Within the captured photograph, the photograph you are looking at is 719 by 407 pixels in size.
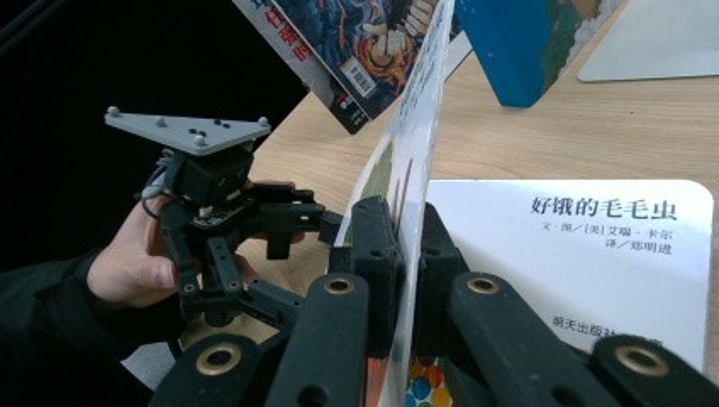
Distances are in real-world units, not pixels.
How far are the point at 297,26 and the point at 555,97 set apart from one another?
23.6 centimetres

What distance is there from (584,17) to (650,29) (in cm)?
4.2

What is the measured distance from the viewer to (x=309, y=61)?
36.8 cm

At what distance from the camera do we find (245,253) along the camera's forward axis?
0.40m

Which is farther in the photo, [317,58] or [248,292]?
[317,58]

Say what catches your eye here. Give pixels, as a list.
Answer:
- title page [585,255]

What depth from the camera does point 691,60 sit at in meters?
0.21

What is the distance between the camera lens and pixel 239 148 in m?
0.25

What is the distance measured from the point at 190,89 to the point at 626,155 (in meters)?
0.83

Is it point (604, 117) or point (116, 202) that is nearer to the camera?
point (604, 117)

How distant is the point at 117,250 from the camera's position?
0.817 feet

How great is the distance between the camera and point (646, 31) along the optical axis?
0.24m

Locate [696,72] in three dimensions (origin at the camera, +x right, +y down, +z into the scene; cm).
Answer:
(18.5, -7.2, 20.1)

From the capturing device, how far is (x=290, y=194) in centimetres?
28.1

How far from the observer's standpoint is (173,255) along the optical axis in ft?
0.69

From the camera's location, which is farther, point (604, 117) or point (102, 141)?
point (102, 141)

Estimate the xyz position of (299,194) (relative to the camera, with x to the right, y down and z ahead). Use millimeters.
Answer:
(-46, -7, 283)

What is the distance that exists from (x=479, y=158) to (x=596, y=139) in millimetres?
73
